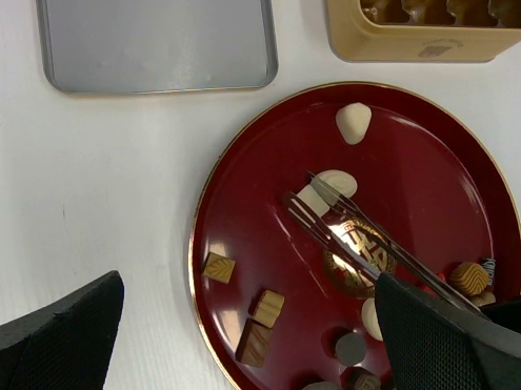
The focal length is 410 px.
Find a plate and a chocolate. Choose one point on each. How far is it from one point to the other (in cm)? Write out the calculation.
Plate: at (425, 158), depth: about 38.2 cm
Chocolate: at (262, 307), depth: about 32.1 cm
Difference across the image: about 19.8 cm
Depth difference = 38.2 - 32.1 = 6.1 cm
Distance = sqrt(difference across the image^2 + depth difference^2) = sqrt(19.8^2 + 6.1^2) = 20.7 cm
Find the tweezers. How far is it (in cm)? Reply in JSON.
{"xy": [387, 242], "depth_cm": 36.7}
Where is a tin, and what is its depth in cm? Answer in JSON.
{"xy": [425, 42], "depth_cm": 35.0}
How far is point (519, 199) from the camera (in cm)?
40.5
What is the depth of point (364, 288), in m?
0.36
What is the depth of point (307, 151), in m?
0.36
